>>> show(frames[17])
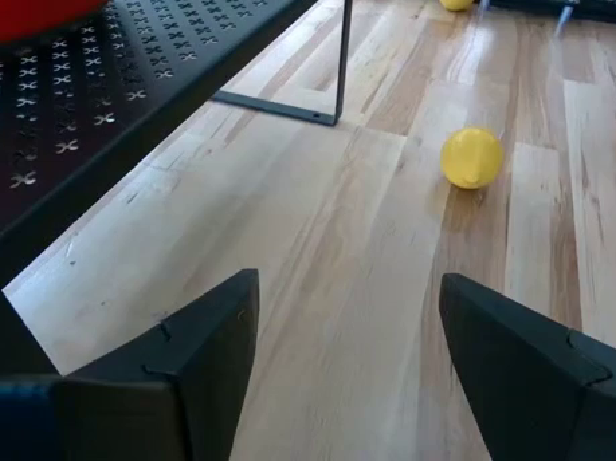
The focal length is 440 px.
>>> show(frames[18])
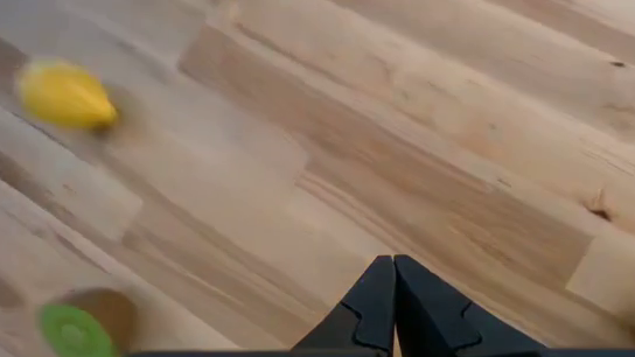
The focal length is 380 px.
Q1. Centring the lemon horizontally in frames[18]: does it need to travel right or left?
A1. Right

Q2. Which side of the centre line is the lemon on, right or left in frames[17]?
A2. Right

